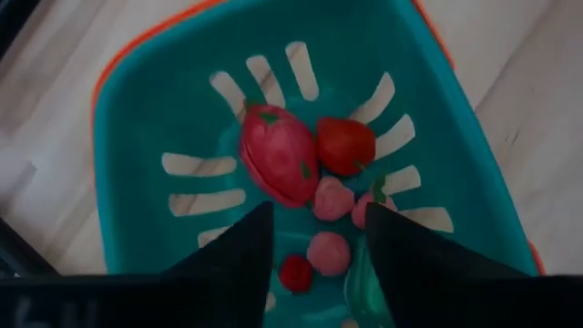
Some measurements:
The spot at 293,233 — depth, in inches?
~7.9 inches
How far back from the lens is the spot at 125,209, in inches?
~5.7 inches
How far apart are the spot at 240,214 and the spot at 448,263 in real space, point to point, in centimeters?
~16.7 centimeters
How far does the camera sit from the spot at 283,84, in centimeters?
~20.7 centimeters
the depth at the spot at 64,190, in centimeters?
~24.5 centimeters
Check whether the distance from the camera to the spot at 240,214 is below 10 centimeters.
No
